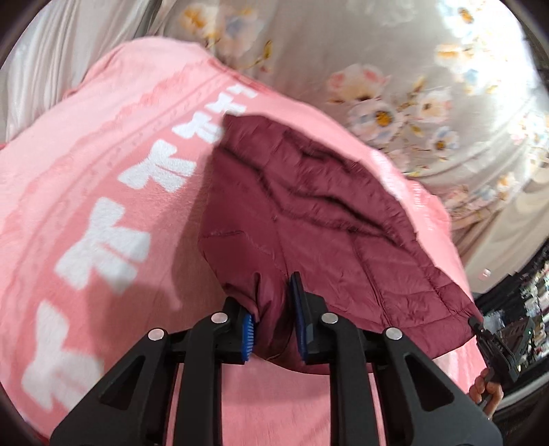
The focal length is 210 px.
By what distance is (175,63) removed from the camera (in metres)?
0.388

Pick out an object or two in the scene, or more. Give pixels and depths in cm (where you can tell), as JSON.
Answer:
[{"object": "grey floral sheet", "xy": [394, 69], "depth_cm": 46.0}, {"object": "maroon quilted jacket", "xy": [308, 212]}, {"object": "pink blanket", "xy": [85, 172]}]

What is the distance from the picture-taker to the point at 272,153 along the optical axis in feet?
1.030

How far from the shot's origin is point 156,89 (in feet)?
1.131

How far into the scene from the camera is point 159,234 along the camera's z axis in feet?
0.643

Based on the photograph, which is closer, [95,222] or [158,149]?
[95,222]

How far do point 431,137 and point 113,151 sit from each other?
1.002m

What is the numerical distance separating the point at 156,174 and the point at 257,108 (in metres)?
0.389

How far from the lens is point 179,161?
11.31 inches

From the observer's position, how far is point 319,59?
495mm

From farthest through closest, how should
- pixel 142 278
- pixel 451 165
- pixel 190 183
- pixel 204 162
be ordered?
pixel 451 165 → pixel 204 162 → pixel 190 183 → pixel 142 278

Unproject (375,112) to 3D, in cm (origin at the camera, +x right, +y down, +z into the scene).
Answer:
(36.6, -40.1, 62.4)

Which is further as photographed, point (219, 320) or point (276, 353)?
point (276, 353)

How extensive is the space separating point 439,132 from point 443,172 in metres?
0.213

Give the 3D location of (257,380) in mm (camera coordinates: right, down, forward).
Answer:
(-15, 140, 150)

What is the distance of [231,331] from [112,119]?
16.22 inches

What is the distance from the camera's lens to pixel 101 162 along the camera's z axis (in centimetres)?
20.8

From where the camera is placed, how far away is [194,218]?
0.777 ft
